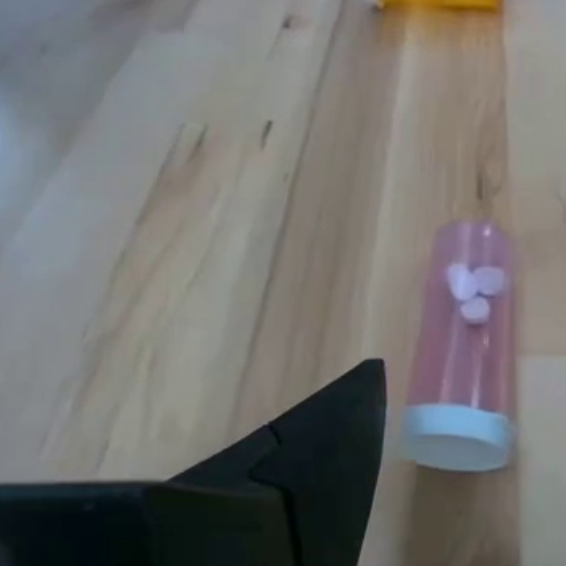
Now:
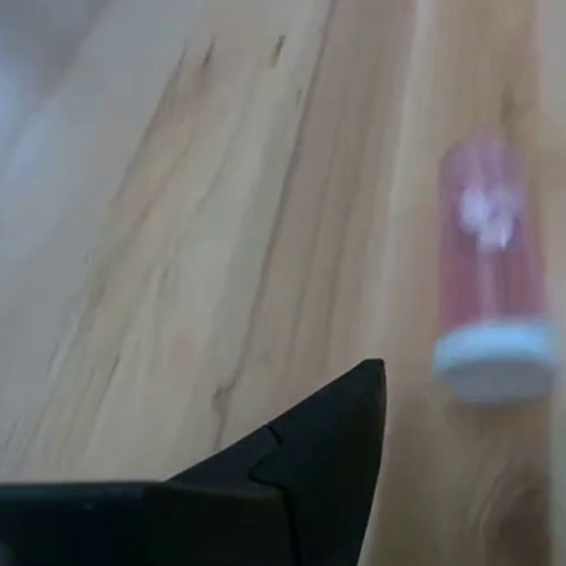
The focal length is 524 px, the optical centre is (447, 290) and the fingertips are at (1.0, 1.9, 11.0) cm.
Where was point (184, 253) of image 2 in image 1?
[173, 339]
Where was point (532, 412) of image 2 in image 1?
[498, 491]
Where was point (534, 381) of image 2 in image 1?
[500, 463]
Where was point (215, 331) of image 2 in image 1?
[201, 413]
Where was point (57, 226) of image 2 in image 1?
[53, 306]
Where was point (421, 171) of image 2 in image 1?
[399, 249]
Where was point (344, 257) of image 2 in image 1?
[325, 337]
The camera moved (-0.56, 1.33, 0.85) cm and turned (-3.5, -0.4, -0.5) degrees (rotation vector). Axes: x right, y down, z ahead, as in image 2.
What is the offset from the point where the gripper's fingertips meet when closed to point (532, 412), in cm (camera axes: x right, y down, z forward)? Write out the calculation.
Match in image 1: (498, 491)
Lens distortion: small
With the camera's turn undone = (498, 491) rotated by (3.5, 0.4, 0.5) degrees = (499, 456)
Disparity in y = 456 - 412 = 44 px
Pixels from centre = 456 - 290 = 166 px
Depth = (focal length * move down - pixels from centre * move ahead) / disparity = (524 * 1.33 - 166 * 0.85) / 44 = (696.92 - 141.1) / 44 = 555.82 / 44 = 12.6 cm
Right of the camera = (x - centre x) * depth / focal length = (532 - 447) * 12.6 / 524 = 2.0 cm
Down from the camera = (y - centre y) * depth / focal length = (412 - 290) * 12.6 / 524 = 2.9 cm
Offset = (right, down, depth) - fingertips = (2.0, 2.9, 12.6) - (1.0, 1.9, 11.0) = (1.0, 1.0, 1.6) cm
Would the fingertips close on that exact spot? maybe
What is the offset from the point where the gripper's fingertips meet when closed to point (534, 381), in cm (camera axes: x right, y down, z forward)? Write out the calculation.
Match in image 1: (500, 463)
Lens distortion: small
With the camera's turn undone = (500, 463) rotated by (3.5, 0.4, 0.5) degrees = (501, 429)
Disparity in y = 429 - 381 = 48 px
Pixels from centre = 429 - 290 = 139 px
Depth = (focal length * move down - pixels from centre * move ahead) / disparity = (524 * 1.33 - 139 * 0.85) / 48 = (696.92 - 118.15) / 48 = 578.77 / 48 = 12.1 cm
Right of the camera = (x - centre x) * depth / focal length = (534 - 447) * 12.1 / 524 = 2.0 cm
Down from the camera = (y - centre y) * depth / focal length = (381 - 290) * 12.1 / 524 = 2.1 cm
Offset = (right, down, depth) - fingertips = (2.0, 2.1, 12.1) - (1.0, 1.9, 11.0) = (1.0, 0.2, 1.1) cm
Would the fingertips close on that exact spot? maybe
